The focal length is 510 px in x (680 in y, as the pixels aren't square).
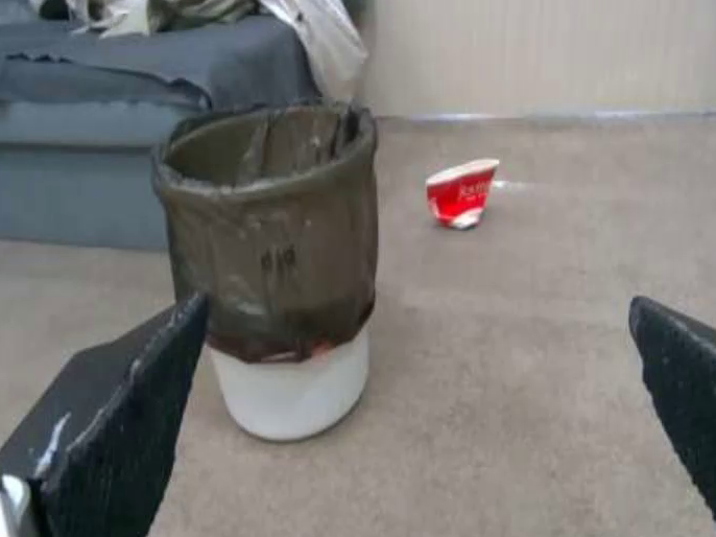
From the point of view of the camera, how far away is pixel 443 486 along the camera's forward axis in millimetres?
527

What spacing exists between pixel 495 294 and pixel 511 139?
2.068 ft

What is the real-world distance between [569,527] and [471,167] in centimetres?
59.0

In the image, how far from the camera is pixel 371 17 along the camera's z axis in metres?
1.499

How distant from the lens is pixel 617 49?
1365 mm

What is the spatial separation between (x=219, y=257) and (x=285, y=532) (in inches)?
8.38

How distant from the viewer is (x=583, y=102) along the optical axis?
1425mm

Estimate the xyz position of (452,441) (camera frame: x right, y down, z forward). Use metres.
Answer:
(0.107, 0.147, 0.573)

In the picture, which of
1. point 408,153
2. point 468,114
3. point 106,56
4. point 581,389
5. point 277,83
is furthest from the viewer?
point 468,114

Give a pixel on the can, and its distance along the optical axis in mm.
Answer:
[279, 276], 505 mm

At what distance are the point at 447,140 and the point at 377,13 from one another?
14.04 inches

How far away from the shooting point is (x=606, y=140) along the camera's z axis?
1.273 meters

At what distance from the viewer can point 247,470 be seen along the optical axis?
56.5 cm

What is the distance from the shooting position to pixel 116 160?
97.2 centimetres

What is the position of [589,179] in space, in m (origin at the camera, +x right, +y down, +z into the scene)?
(0.495, -0.142, 1.105)

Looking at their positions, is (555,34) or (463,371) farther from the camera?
(555,34)

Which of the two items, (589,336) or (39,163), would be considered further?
(39,163)

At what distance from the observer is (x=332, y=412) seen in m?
0.585
